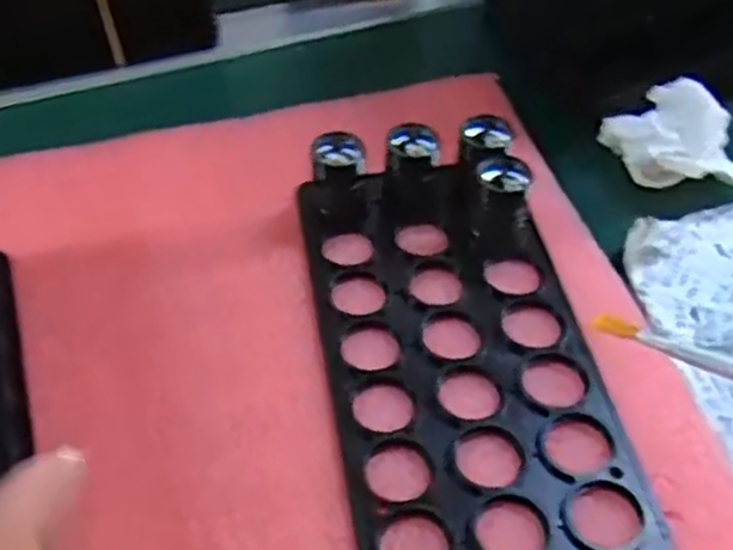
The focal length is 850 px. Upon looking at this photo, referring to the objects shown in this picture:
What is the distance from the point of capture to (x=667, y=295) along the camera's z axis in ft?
1.173

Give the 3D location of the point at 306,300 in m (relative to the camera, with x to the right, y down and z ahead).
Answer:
(-0.024, 0.010, 0.340)

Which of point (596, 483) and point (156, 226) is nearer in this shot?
point (596, 483)

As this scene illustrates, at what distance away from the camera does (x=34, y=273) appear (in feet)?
1.154

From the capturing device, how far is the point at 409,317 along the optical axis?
335 millimetres

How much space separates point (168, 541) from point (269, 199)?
16.5 centimetres

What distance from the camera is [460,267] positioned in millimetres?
354

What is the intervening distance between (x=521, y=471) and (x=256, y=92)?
0.922ft

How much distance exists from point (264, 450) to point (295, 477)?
15mm

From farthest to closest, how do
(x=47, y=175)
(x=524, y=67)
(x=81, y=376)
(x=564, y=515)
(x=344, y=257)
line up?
(x=524, y=67) → (x=47, y=175) → (x=344, y=257) → (x=81, y=376) → (x=564, y=515)

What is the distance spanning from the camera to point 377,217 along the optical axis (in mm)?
368

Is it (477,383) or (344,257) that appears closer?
(477,383)

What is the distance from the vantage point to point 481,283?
347 millimetres

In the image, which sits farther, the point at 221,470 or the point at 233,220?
the point at 233,220

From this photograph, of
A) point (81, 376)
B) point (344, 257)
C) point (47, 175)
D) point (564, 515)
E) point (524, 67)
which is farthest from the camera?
point (524, 67)

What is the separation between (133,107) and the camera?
1.522ft

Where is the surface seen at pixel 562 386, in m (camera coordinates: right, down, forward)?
(0.072, 0.041, 0.313)

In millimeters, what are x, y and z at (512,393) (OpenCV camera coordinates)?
(54, 44, 312)

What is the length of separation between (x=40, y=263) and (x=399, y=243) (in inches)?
6.05

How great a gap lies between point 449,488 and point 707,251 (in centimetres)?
16.9

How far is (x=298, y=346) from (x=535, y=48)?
0.211 metres

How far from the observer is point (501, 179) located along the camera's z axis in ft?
1.117

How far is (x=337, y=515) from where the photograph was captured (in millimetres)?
280
